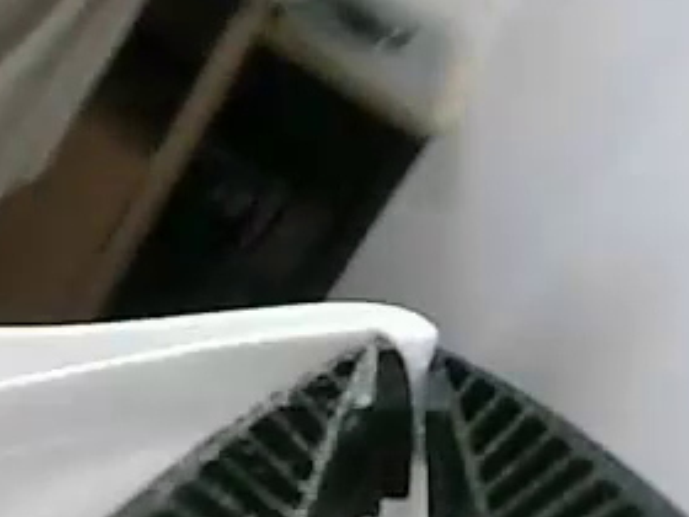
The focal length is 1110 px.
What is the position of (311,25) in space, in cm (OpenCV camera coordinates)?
(-4.6, -32.2, 154.8)

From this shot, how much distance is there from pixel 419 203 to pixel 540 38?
0.328 meters

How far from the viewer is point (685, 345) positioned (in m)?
1.021

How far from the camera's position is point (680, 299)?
3.459 ft

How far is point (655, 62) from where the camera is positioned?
123.1 cm

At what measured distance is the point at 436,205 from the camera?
1709mm

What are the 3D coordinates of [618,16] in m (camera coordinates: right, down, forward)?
(0.340, -0.302, 1.352)

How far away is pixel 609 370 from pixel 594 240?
17.5 cm

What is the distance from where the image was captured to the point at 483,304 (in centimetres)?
148.4

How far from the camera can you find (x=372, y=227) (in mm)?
1773

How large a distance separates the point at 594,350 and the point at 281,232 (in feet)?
2.174

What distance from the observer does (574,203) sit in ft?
4.335

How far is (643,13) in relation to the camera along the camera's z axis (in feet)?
4.260

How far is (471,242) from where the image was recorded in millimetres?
1577

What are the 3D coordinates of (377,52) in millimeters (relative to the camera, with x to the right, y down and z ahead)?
(47, -298, 1613)
